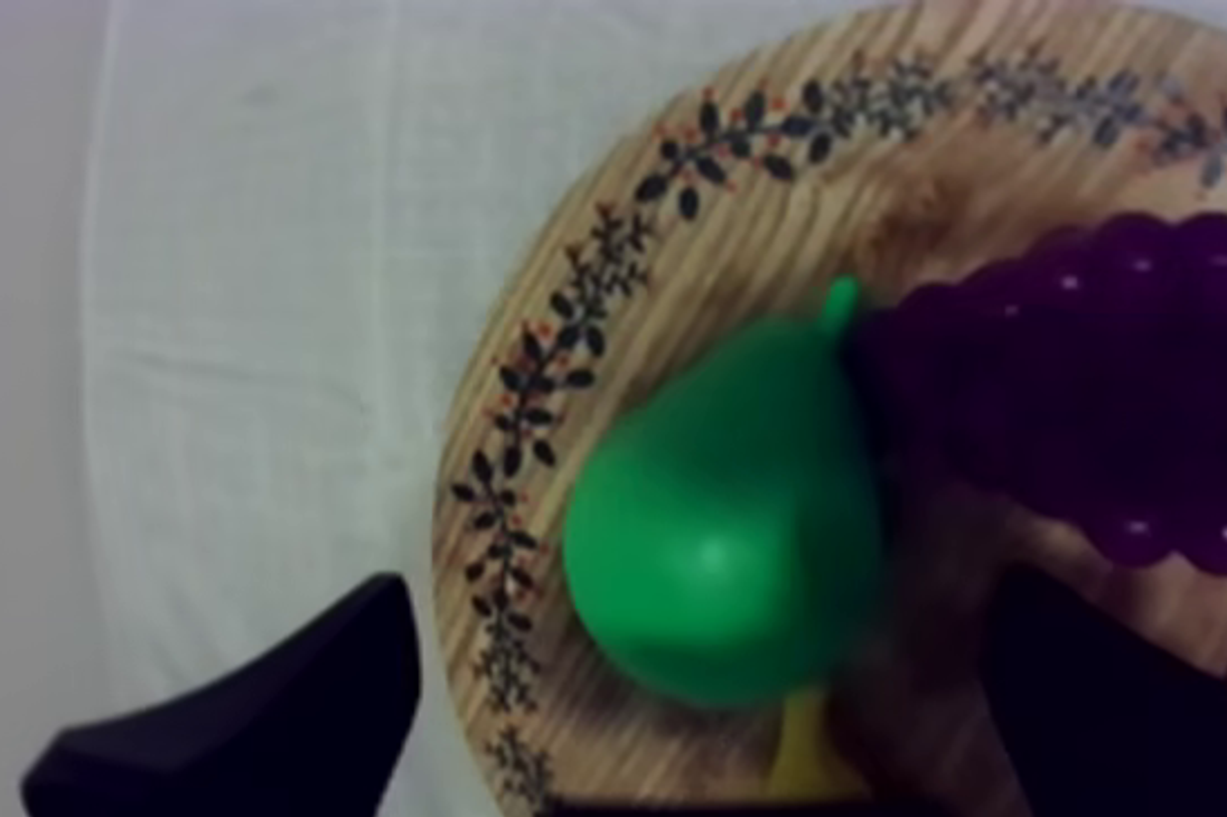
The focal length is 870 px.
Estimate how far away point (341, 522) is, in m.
0.284
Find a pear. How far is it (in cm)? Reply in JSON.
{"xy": [717, 538], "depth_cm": 16.4}
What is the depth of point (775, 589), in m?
0.166
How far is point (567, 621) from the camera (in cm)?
24.3
